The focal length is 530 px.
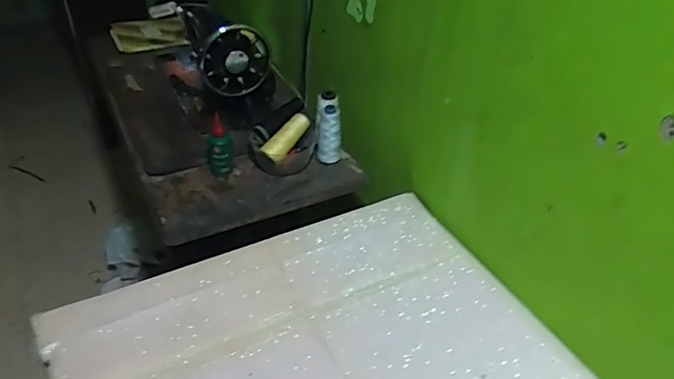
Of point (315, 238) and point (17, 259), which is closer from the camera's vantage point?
point (315, 238)

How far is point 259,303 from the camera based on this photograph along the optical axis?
744 millimetres

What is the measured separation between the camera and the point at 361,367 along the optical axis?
672mm

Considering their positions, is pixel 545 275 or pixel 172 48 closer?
pixel 545 275

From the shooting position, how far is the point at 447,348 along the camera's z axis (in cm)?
69.7

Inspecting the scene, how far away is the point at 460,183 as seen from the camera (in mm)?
831

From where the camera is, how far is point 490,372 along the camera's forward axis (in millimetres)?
664

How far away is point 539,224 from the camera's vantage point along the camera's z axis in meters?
0.691

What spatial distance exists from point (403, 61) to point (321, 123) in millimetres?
188

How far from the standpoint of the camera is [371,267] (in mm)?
805

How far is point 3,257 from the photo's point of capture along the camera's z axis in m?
1.741

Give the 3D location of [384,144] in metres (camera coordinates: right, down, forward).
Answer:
(0.089, -0.084, 0.976)

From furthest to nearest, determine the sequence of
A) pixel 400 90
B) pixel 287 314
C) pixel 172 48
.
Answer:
pixel 172 48 > pixel 400 90 > pixel 287 314

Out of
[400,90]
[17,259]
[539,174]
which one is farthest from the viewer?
[17,259]

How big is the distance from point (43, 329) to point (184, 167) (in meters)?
0.380

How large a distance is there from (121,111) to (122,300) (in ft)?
1.658

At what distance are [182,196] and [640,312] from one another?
704 mm

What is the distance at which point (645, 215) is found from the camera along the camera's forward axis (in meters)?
0.560

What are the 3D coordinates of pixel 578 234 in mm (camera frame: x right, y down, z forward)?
(298, 55, 651)

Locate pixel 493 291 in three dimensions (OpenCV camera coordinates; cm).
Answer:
(23.1, 14.9, 77.5)

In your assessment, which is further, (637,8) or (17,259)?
(17,259)

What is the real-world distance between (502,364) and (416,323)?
0.401ft

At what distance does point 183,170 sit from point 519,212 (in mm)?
595
